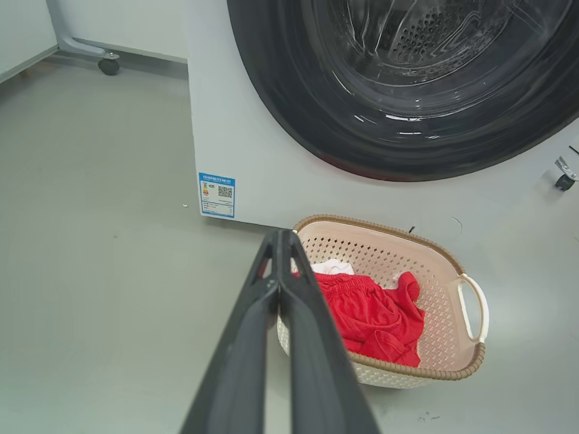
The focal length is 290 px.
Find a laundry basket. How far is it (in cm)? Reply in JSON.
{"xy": [383, 252], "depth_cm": 52.9}
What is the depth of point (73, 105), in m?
0.868
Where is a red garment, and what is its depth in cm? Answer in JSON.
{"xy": [378, 315], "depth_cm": 46.9}
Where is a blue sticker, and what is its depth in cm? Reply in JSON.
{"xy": [218, 185], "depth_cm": 55.7}
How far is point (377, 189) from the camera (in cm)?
52.1
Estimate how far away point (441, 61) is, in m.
0.400
